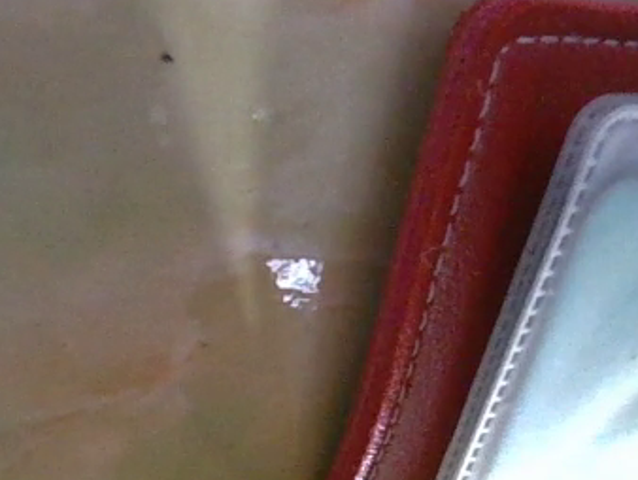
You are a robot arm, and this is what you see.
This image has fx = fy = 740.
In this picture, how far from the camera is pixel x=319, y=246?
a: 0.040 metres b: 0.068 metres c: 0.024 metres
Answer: b
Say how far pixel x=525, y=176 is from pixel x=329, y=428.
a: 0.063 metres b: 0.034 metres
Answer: b
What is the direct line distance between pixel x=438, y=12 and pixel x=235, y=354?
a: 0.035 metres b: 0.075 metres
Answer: a
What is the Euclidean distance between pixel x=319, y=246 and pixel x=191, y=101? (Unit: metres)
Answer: 0.019 metres
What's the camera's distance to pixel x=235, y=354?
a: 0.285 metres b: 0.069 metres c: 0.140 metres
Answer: b
